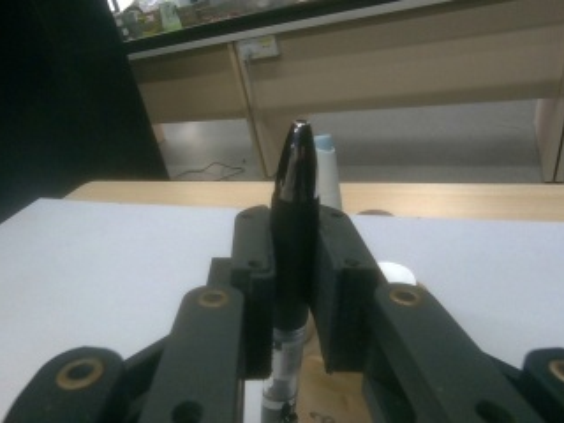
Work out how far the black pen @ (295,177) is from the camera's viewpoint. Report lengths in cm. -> approximately 9 centimeters
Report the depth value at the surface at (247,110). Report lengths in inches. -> approximately 70 inches
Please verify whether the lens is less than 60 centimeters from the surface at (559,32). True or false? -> false
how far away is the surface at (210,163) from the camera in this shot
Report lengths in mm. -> approximately 2303 millimeters
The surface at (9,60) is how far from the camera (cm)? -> approximately 109 centimeters
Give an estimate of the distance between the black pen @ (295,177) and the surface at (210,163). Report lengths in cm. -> approximately 228 centimeters
